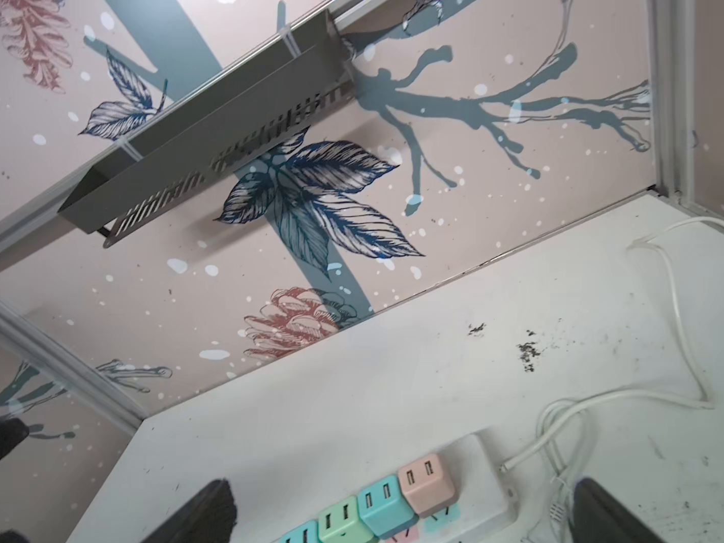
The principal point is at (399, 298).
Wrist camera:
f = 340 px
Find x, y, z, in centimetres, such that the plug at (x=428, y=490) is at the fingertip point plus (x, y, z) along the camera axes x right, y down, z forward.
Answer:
(2.4, 10.5, 20.4)
